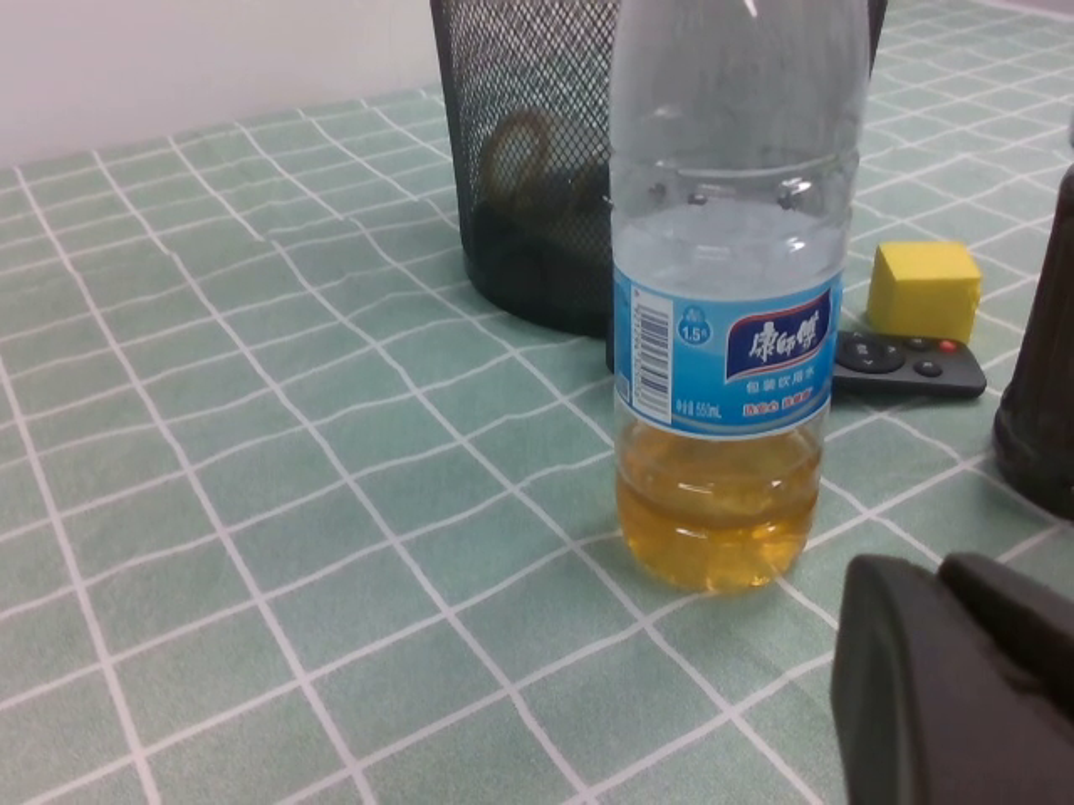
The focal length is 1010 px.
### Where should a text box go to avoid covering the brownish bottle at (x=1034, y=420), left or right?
left

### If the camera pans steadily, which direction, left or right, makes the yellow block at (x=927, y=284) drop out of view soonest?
left

